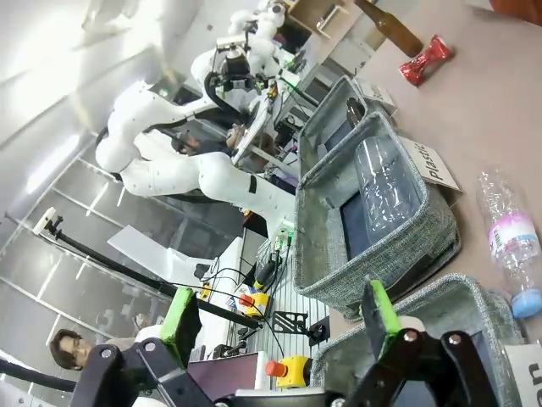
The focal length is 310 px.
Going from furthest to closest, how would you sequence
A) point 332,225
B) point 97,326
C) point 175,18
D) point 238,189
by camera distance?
point 175,18
point 97,326
point 238,189
point 332,225

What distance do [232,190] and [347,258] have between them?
52.9cm

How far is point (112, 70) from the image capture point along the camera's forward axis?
11.265ft

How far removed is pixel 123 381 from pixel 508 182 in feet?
1.348

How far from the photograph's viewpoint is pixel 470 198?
13.64 inches

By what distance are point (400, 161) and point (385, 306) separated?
38.8cm

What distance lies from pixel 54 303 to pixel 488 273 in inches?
142.85

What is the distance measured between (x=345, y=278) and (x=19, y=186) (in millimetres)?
3809

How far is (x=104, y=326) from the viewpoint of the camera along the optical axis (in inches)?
114.29

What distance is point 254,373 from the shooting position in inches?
29.88

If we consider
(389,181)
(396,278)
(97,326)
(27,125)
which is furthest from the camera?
(97,326)

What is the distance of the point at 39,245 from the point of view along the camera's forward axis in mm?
2827

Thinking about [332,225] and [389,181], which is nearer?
[389,181]

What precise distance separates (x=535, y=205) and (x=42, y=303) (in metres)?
3.715

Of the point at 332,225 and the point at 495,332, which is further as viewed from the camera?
the point at 332,225

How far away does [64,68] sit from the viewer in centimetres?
255.6

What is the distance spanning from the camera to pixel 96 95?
3.438 meters

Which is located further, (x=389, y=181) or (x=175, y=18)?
(x=175, y=18)

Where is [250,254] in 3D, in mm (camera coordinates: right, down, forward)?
(-89, 197, 1335)

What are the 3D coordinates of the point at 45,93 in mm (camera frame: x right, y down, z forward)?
(-2386, -1225, 2482)

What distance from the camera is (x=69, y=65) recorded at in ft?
8.576

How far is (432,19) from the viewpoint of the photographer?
1.954 feet

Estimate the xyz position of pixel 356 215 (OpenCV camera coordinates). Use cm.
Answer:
(15.8, 1.2, 55.6)
